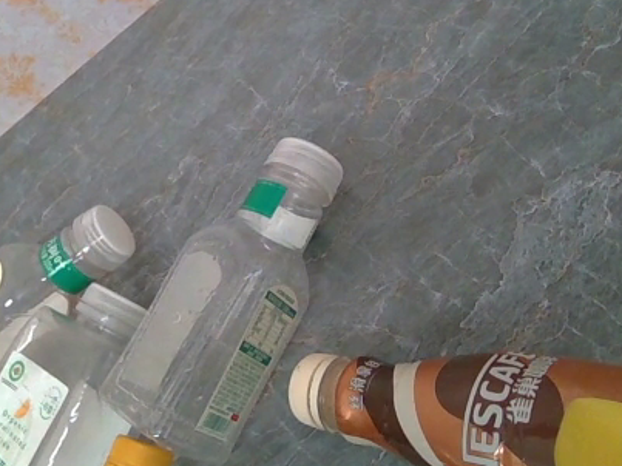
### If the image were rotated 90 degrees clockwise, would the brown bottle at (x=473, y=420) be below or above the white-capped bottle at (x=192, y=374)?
below

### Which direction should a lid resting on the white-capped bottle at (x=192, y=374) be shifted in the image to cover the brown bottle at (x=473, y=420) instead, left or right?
right

